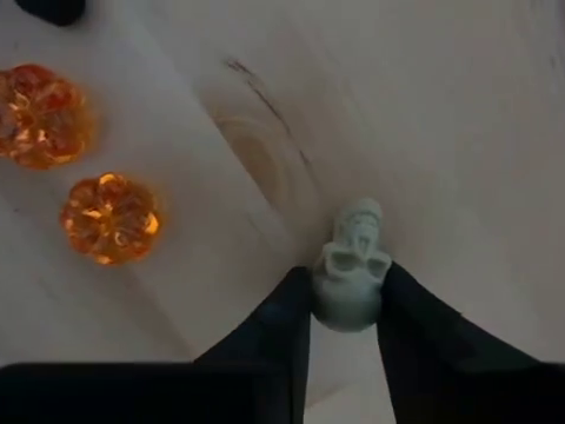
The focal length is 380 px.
**Tell me which of the pale skull near (347, 265) and the spot at (279, 329) is more distant from the lens.**
The pale skull near (347, 265)

**Say the depth of the spot at (298, 48). Roughly is fine.**
9 cm

**Not the pixel distance, the real one: how far is the pale skull near (347, 265) from the spot at (360, 120)? Roughly is fine.**
4 cm

**Where along the depth axis is the spot at (12, 157), counting from the camera? Roughly is fine.**
9 cm

